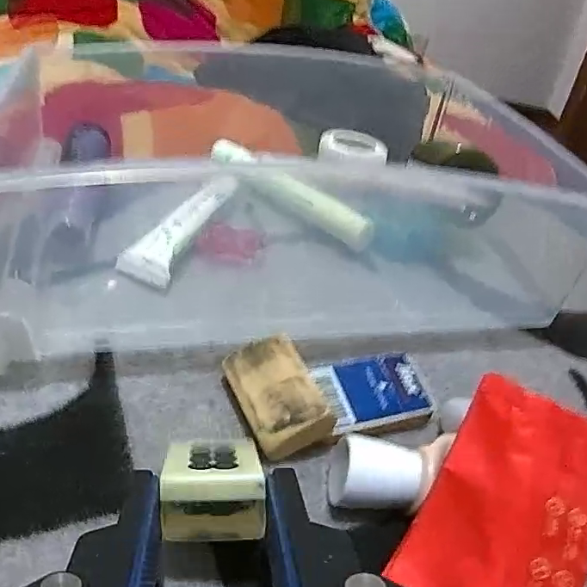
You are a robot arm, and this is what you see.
Input: Suppose the white tube at (x=177, y=232) slid a tiny bit left within the picture. Would its on-screen distance from the brown block at (x=278, y=396) grow?
Output: yes
Input: Scanning the photo from left to right, which object comes up first: the white tube at (x=177, y=232) or the red packet at (x=509, y=504)?
Output: the white tube
Input: Taking x to grow rightward, would the offset dx = x_centre - x_object for the red packet at (x=509, y=504) be positive or negative?
Output: negative
Input: If the image were flipped so that left becomes right, which side of the white-capped bottle at (x=375, y=478) would the brown block at (x=278, y=396) be on, right or left?
Output: right
Input: To move the bin at (x=9, y=280) to the centre of the picture, should it be slid right or left?
Output: right
